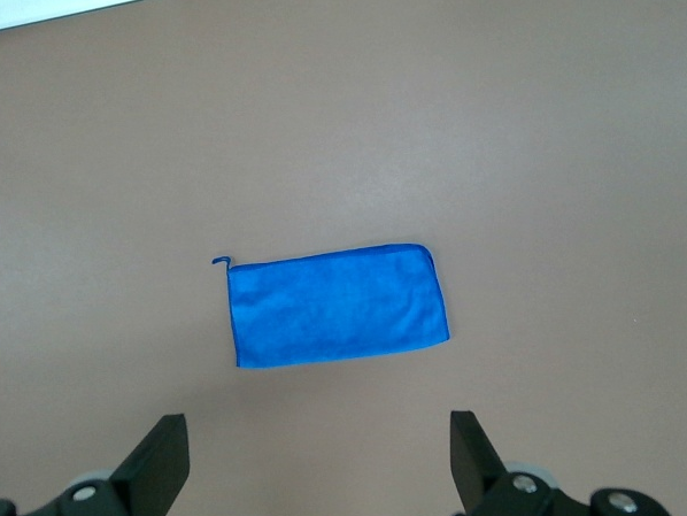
What distance separates point (40, 463) from the camera in inches?
=> 24.9
is the camera less than 10 in away from point (447, 106)
=> nope
Compute the depth of point (183, 24) in camera coordinates. [inches]
=> 23.9
I'd like the distance from the camera to point (340, 487). [inches]
=> 24.9
If I'm looking through this camera, how far away is point (166, 426) in inches?
=> 5.5
Straight-line distance, point (542, 370) to point (83, 226) in inches?
=> 26.7
From where this photo was taken, how far away is point (83, 226) in inches?
=> 24.4
